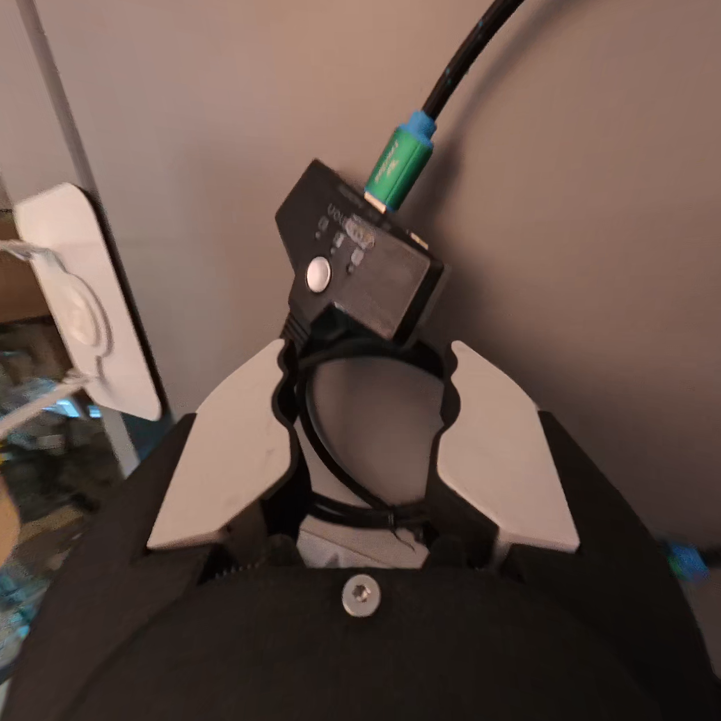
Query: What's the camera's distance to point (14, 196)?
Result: 35.5 cm
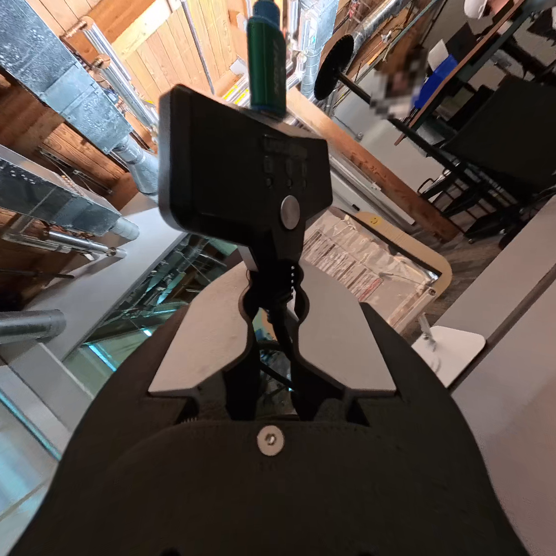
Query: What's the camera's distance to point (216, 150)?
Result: 7.2 cm
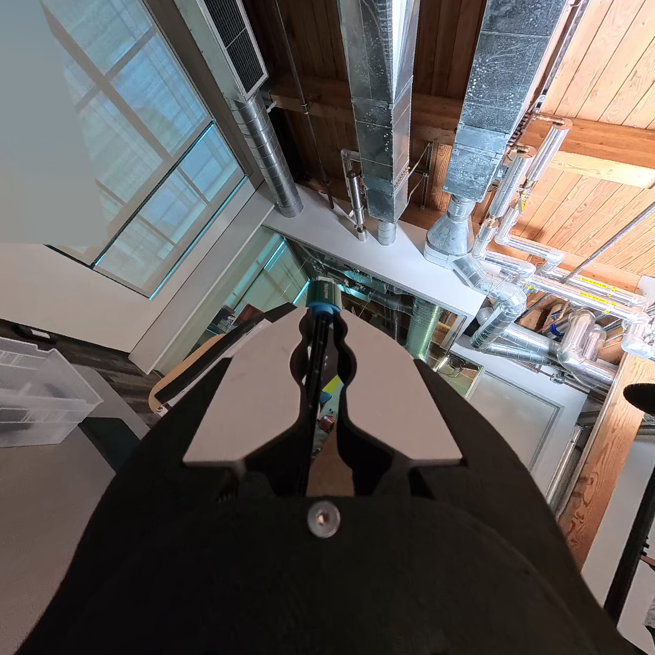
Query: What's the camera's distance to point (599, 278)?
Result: 265.7 cm
